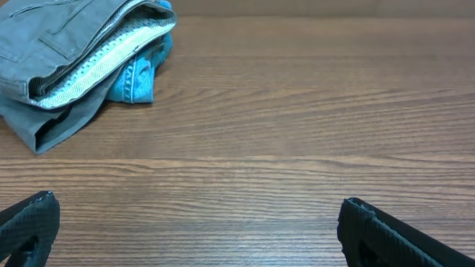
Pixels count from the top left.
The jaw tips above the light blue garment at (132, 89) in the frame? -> no
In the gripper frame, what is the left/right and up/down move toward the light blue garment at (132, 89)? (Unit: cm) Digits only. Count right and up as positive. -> [-8.5, -7.1]
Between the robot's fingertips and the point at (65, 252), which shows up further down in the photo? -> the point at (65, 252)
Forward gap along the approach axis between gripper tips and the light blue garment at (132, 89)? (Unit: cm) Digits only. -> 26.3
